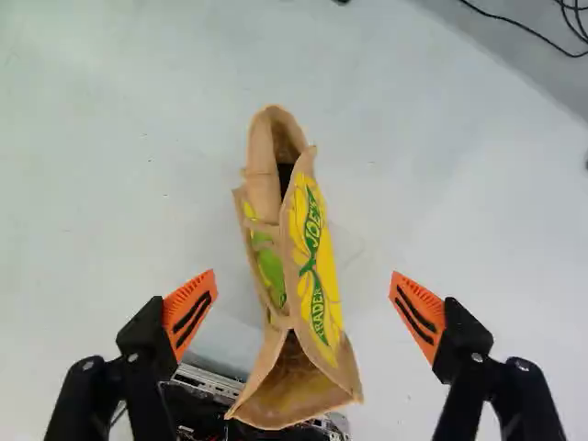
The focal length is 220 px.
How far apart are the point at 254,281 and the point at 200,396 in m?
0.317

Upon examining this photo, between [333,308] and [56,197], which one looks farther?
[56,197]

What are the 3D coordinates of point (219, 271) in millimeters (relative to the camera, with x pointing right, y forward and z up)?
(-235, 622, -117)

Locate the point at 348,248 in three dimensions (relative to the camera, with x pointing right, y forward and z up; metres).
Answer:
(0.131, 0.617, -0.052)

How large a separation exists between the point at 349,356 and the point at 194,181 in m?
0.558

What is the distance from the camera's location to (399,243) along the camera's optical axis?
616 millimetres

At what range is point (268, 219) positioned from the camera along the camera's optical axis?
324 mm

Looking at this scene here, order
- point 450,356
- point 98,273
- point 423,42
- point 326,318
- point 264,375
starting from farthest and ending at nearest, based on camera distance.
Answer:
point 98,273 > point 423,42 > point 326,318 > point 264,375 > point 450,356

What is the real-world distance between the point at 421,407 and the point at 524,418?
32.66 inches

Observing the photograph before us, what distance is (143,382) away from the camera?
0.093m

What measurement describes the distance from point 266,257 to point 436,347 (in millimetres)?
411

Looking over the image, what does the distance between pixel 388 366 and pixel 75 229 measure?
99.0 cm

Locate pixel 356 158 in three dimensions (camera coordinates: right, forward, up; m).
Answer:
(0.146, 0.585, 0.191)

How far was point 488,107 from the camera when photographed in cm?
57.0

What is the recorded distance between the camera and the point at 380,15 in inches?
21.22

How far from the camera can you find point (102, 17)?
0.533 m

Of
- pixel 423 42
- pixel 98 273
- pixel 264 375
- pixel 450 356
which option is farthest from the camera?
pixel 98 273

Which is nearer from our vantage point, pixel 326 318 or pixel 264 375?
pixel 264 375

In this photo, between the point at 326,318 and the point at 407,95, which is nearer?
the point at 326,318

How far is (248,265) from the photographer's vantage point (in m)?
0.619

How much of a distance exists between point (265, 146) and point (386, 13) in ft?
1.800

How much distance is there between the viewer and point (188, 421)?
0.523 m

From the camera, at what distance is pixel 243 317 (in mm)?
639
